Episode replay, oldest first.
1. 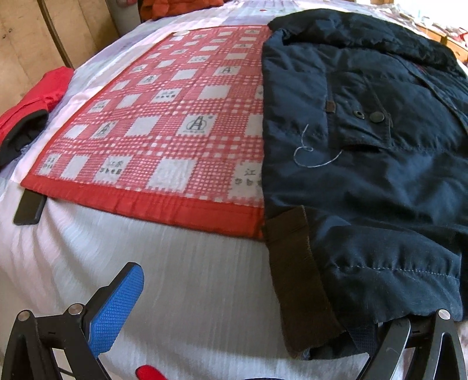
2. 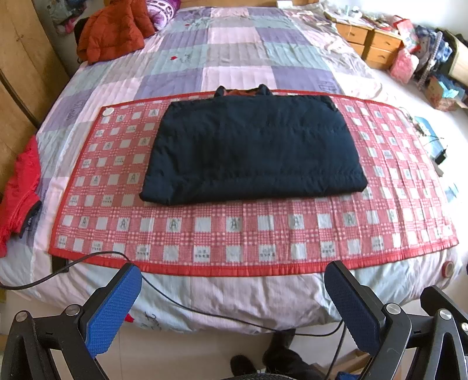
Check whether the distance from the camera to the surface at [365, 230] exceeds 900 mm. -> No.
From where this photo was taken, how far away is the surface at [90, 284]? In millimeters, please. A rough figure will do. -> It's roughly 367 mm from the lens.
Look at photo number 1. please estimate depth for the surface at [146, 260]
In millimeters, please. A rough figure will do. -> The depth is 122 mm.
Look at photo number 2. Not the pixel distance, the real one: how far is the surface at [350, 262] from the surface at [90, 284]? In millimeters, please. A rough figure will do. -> It's about 705 mm.
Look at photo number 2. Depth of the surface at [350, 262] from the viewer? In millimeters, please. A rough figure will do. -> Estimated at 353 mm.
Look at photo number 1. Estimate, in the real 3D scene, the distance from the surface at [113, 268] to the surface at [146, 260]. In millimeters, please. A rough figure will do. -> I'd say 34 mm.
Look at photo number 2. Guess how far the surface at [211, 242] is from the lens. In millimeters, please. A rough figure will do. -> 401 mm, roughly.
